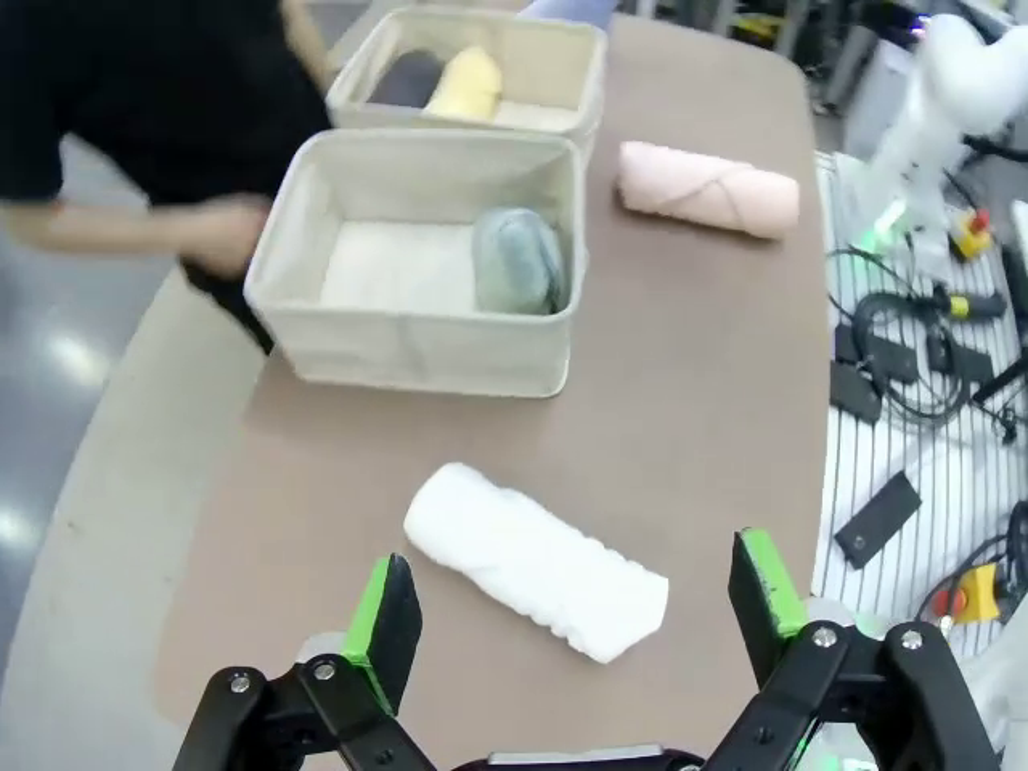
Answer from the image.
(1) Is the pale pink roll or is the white towel the farther one from the camera? Tell me briefly.
Solution: It's the pale pink roll.
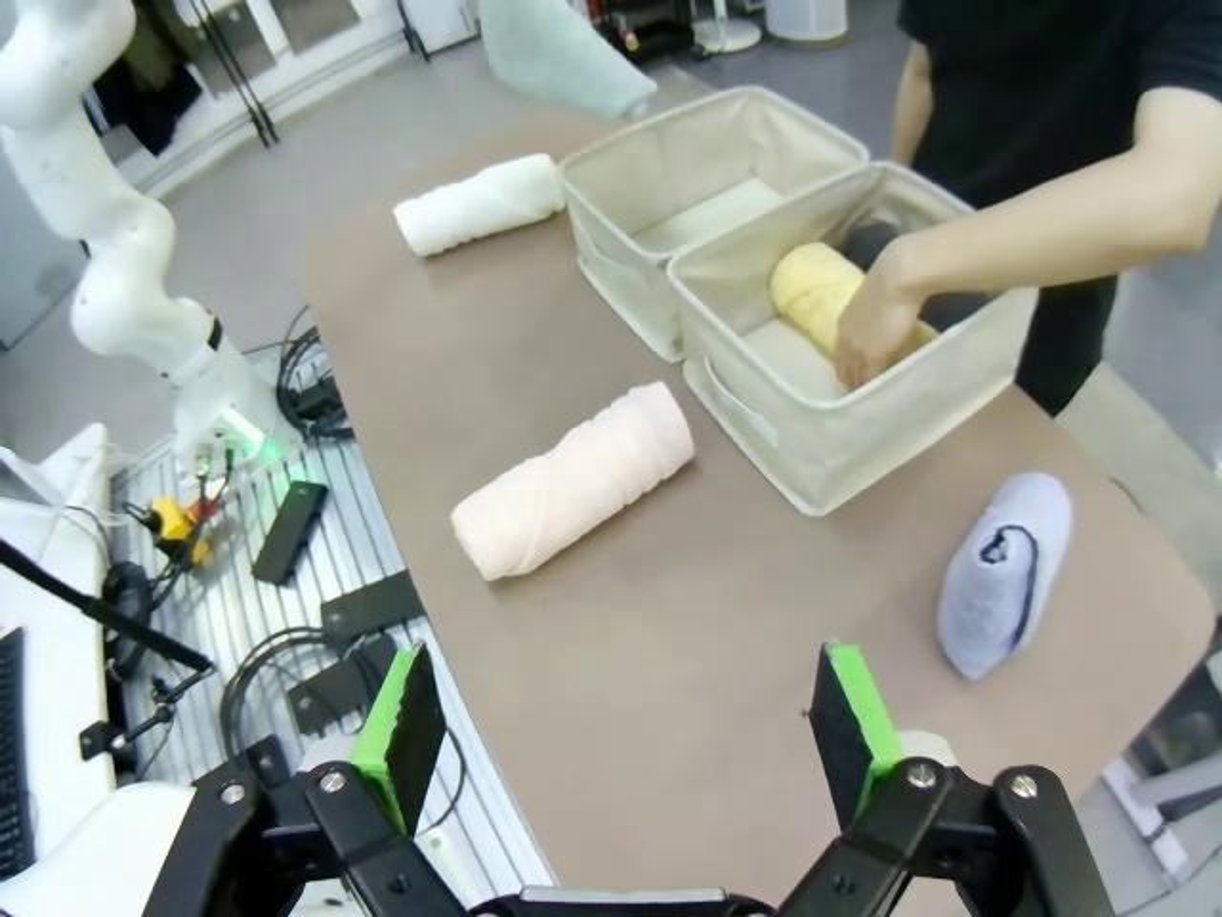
(2) Is the white roll @ (520, 191) or is the pink terry roll @ (520, 520) the farther one from the camera? Tell me briefly.
Solution: It's the white roll.
